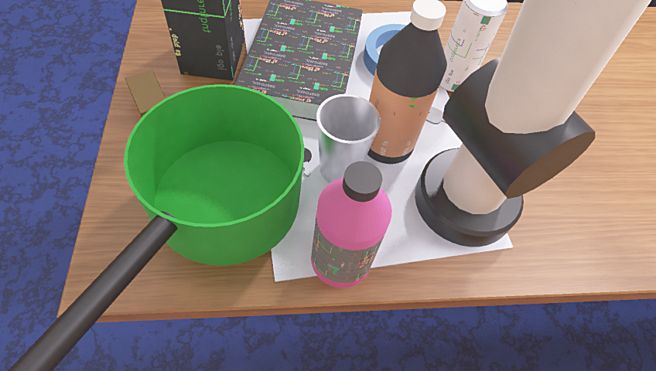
Give me the direct distance from the bottle seen at (408, 83) to the book seen at (302, 54). A rough figure will do. 0.21 m
Is the can seen at (471, 39) more than 1 m from where the picture was taken? Nope
How far is point (357, 240) from where the picture was taken? A rough figure will do. 0.37 m
What depth would a depth sensor at the camera report for the book seen at (302, 54)? A rough figure will do. 0.60 m
Depth of the bottle seen at (408, 83) from the viewer? A rough figure will do. 0.44 m
What's the distance to point (532, 114) from the camera position? A rough figure will do. 0.35 m
